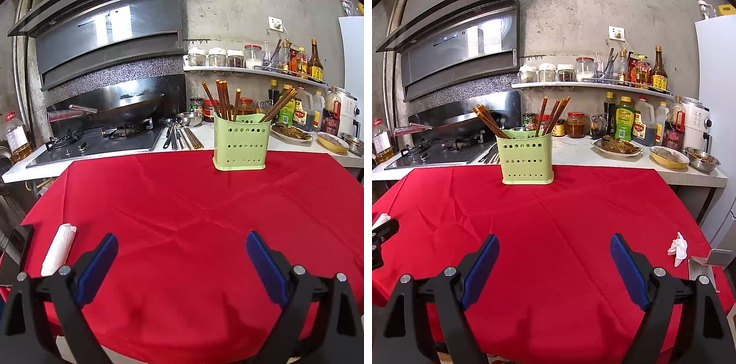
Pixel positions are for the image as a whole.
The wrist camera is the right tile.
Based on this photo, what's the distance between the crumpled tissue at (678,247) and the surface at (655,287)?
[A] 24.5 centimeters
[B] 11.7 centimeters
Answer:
[A]
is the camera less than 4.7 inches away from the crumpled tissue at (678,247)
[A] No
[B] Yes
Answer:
[A]
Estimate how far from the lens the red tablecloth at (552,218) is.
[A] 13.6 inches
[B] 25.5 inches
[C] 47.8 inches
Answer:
[A]
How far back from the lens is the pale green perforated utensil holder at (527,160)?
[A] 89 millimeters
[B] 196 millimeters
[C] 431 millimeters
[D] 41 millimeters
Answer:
[C]
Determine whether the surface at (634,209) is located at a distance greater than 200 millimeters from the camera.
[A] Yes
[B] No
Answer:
[A]
